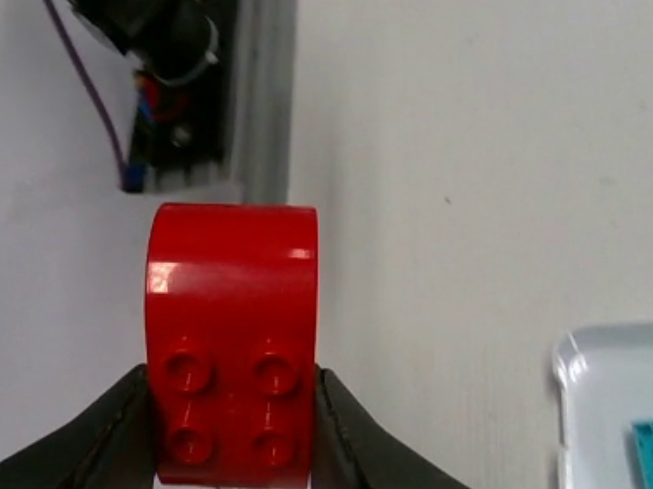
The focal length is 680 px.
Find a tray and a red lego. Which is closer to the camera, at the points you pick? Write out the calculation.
Tray: pixel (622, 375), depth: about 33.4 cm
Red lego: pixel (232, 272), depth: about 12.6 cm
Compare the depths: 12.6 < 33.4
Closer to the camera: red lego
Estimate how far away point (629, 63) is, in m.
0.386
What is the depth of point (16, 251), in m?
0.623
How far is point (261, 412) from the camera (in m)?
0.130
